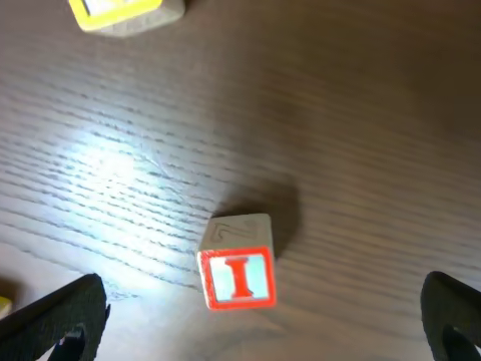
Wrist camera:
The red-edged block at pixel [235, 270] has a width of 3.0 cm.
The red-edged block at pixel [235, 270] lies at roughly 13.4 cm from the camera.
